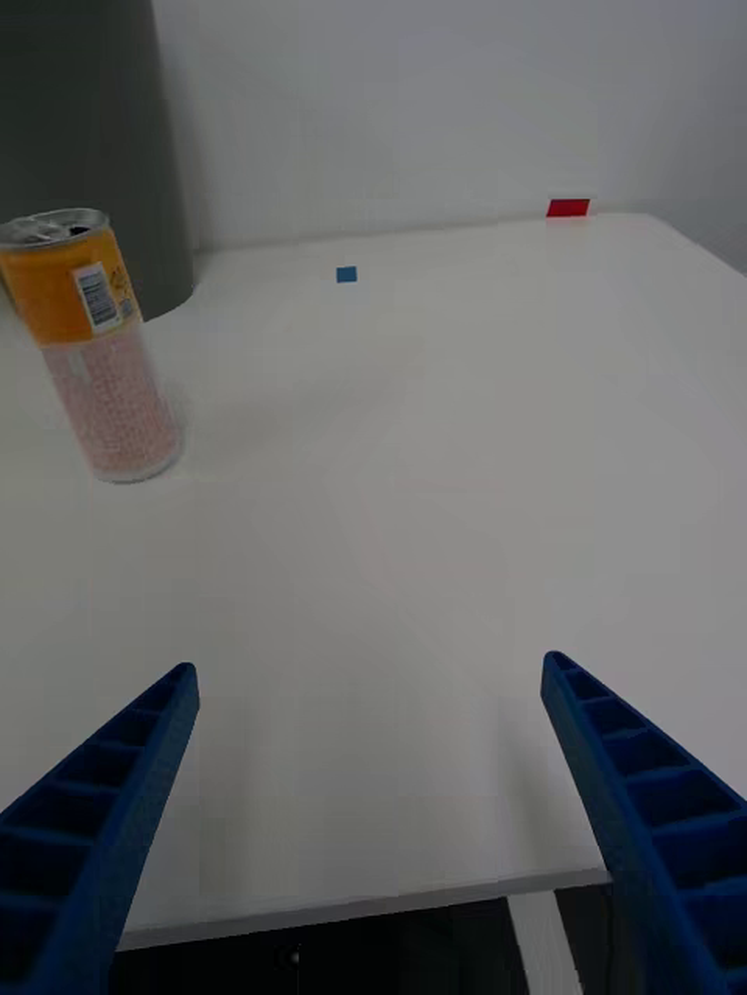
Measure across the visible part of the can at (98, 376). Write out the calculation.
Physical size ≈ 13.7 cm
Endpoints: (43, 214), (134, 480)
Size in pixels = √((134 − 43)² + (480 − 214)²) = 281 px
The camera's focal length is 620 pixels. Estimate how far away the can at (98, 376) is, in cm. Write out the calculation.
Depth = focal length × physical size ÷ size in pixels = 620 × 13.7 ÷ 281 = 30.2 cm
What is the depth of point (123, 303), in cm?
29.2
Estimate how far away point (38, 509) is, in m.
0.33
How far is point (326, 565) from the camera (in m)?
0.28
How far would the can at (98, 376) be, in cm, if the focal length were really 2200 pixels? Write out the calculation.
Depth = focal length × physical size ÷ size in pixels = 2200 × 13.7 ÷ 281 = 107.3 cm
